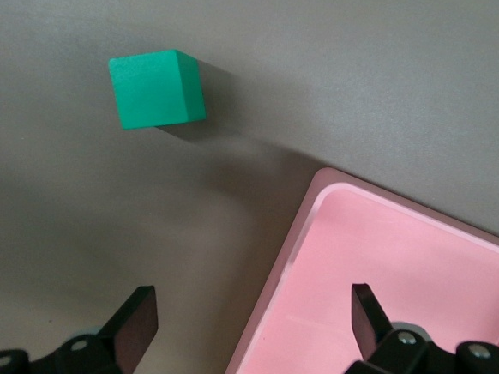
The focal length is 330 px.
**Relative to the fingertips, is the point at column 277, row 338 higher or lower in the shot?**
Lower.

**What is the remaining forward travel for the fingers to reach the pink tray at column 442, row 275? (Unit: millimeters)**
117 mm.

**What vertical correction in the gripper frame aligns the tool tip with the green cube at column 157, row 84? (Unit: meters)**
Up: 0.109 m.

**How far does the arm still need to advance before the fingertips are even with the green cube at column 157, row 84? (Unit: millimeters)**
71 mm.

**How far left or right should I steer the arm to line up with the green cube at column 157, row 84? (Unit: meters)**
Left: 0.068 m.

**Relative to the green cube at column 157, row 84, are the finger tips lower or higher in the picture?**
Lower.

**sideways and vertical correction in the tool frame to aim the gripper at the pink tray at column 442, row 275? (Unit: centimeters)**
Right: 15.7 cm, down: 4.7 cm.

